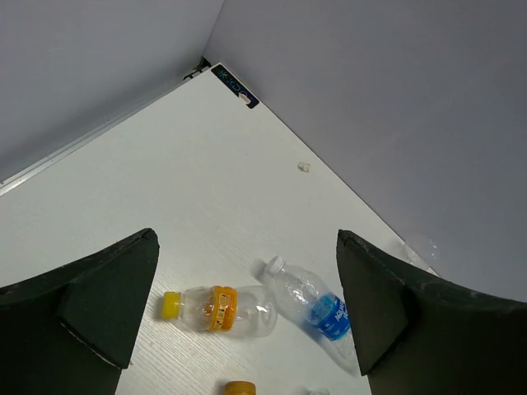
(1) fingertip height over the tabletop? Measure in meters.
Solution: 0.318 m
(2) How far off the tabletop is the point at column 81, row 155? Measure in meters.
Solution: 0.000 m
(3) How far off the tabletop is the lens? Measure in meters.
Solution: 0.447 m
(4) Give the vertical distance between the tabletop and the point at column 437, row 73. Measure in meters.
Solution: 0.261 m
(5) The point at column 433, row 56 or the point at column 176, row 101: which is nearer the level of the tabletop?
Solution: The point at column 176, row 101
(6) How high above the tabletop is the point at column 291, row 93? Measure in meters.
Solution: 0.063 m
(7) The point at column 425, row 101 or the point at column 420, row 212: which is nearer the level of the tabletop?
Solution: The point at column 420, row 212
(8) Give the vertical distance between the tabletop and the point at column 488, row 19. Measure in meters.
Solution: 0.341 m
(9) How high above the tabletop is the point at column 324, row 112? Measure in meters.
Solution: 0.084 m
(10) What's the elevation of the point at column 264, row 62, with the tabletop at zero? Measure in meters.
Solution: 0.070 m
